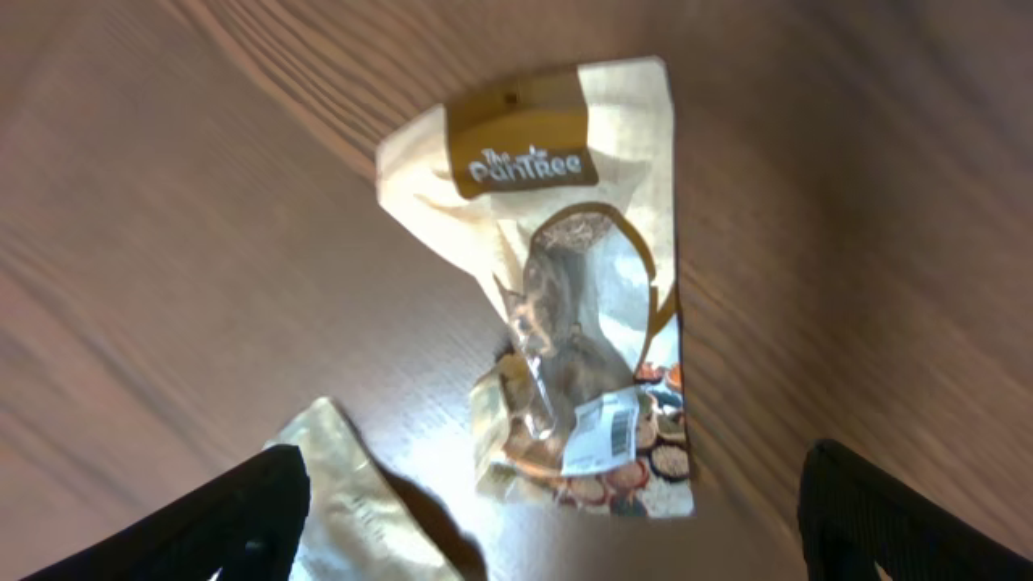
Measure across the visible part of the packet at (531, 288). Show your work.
True span: about 21.3 cm
Opposite edges: (521, 78), (543, 500)
Span in pixels = sqrt((543 - 521)^2 + (500 - 78)^2) = 423 px
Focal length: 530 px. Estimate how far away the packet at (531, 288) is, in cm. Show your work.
Distance from the camera = focal length * true span / span in pixels = 530 * 21.3 / 423 = 26.7 cm
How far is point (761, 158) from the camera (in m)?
0.267
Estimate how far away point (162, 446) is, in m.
0.313
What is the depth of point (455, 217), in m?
0.238
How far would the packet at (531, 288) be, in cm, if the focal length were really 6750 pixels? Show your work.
Distance from the camera = focal length * true span / span in pixels = 6750 * 21.3 / 423 = 339.9 cm
